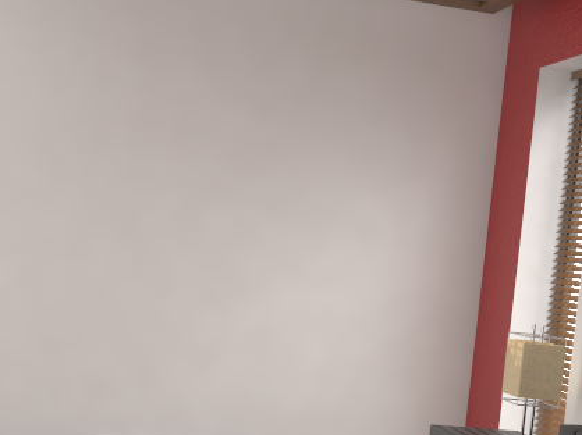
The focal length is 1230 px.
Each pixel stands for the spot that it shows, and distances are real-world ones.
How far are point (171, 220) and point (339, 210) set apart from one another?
838 mm

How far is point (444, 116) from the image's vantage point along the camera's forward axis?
6.36 metres

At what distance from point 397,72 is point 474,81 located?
0.41 metres

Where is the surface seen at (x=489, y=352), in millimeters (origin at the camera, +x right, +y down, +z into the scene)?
(1000, 681, 6152)

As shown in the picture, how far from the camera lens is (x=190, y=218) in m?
6.14

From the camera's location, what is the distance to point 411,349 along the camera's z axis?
20.8ft

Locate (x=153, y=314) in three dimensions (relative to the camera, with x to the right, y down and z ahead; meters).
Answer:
(-0.67, 0.48, 6.10)

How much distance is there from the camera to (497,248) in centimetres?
622

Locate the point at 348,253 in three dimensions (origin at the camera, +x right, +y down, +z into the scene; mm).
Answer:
(295, 184, 6271)

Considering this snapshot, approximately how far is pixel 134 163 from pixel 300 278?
39.1 inches

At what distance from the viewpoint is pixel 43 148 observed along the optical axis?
6.02m

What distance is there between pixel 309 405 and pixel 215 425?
488 millimetres

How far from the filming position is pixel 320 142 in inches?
246

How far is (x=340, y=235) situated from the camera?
6264 millimetres

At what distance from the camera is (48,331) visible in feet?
19.7

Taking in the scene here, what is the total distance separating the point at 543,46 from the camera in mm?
5915

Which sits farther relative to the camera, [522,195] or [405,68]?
[405,68]

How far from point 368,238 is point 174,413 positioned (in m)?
1.31

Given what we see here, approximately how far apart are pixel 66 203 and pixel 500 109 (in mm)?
2256
